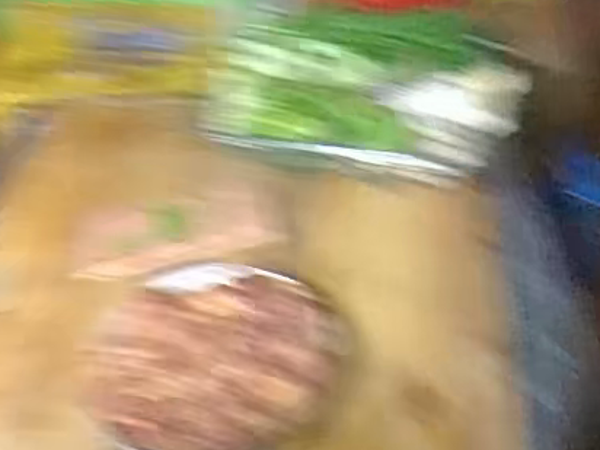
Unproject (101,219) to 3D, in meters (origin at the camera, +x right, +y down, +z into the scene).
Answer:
(-0.181, -0.005, 0.772)

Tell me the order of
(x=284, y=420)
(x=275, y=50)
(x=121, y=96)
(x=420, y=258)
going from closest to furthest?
(x=284, y=420) → (x=420, y=258) → (x=275, y=50) → (x=121, y=96)

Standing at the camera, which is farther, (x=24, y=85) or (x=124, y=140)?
(x=24, y=85)

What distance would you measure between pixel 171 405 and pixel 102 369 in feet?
0.217

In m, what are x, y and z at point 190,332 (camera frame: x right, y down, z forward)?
(-0.079, 0.078, 0.601)

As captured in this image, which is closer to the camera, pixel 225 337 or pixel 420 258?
pixel 225 337

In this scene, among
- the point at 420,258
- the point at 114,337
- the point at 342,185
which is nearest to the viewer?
the point at 114,337

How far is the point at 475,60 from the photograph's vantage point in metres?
0.815

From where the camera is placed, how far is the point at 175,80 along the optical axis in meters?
0.965

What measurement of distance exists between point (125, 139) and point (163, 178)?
95 mm

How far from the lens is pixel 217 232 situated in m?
0.736

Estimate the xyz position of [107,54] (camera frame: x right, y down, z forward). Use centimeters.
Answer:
(-23.0, -20.5, 101.5)

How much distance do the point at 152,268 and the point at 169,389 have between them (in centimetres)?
15.4

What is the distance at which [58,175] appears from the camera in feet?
2.743

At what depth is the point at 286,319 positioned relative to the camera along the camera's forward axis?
1.982ft

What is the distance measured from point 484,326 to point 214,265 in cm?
22.1

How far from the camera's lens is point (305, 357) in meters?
0.586

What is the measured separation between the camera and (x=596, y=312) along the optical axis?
0.676m

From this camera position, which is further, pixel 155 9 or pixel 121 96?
pixel 155 9

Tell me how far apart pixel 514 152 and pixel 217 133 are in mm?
276

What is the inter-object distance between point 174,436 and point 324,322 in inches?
5.29

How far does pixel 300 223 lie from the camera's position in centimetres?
73.6

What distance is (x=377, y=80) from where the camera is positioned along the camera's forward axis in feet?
2.730
